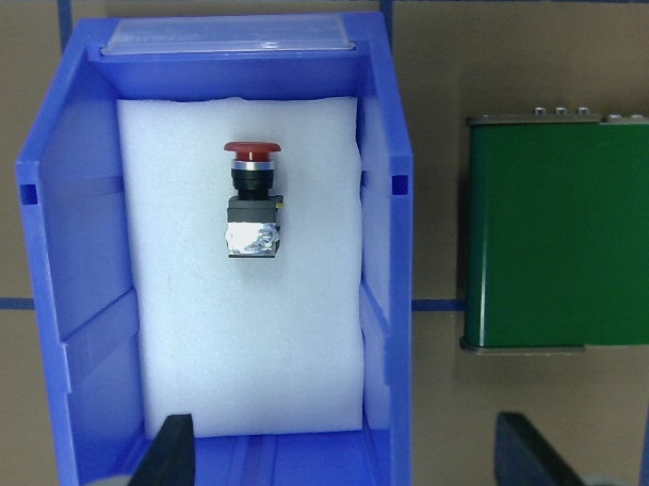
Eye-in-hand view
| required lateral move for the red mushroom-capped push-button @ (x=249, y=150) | left |
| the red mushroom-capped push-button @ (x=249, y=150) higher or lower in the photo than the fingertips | higher |
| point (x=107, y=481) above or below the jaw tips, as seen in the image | below |
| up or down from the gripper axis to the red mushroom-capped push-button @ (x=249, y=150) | up |
